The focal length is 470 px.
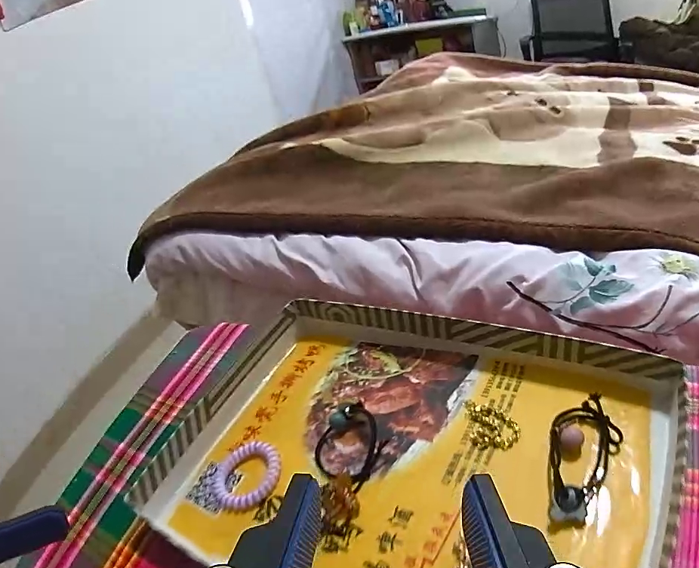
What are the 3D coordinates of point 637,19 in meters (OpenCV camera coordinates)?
(1.272, -1.328, 1.616)

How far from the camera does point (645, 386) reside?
0.266 meters

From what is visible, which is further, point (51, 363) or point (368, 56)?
point (368, 56)

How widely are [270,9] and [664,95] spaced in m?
1.634

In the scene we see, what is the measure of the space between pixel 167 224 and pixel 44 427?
0.861 m

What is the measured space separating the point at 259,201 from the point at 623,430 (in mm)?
671

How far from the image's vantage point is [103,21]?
3.943 ft

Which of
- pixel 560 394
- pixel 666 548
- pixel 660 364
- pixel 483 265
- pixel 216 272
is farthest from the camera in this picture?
pixel 216 272

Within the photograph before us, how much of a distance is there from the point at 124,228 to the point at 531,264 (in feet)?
4.350

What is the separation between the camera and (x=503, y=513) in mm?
91

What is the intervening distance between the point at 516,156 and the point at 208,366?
2.102ft

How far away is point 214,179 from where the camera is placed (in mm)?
855

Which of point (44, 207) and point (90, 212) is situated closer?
point (44, 207)

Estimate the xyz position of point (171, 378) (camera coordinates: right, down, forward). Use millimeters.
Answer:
(-178, 87, 431)

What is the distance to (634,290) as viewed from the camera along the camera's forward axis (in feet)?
1.443

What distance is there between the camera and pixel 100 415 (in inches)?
51.82

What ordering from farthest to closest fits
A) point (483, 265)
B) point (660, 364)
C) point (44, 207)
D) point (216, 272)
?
point (44, 207)
point (216, 272)
point (483, 265)
point (660, 364)

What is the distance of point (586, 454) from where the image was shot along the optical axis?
0.245 meters

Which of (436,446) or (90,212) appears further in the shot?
(90,212)

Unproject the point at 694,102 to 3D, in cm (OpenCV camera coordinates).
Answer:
(98.3, -60.1, 102.4)

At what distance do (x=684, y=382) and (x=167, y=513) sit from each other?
366 millimetres

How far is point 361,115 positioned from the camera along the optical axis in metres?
1.028

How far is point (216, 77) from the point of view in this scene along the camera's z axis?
1668 millimetres
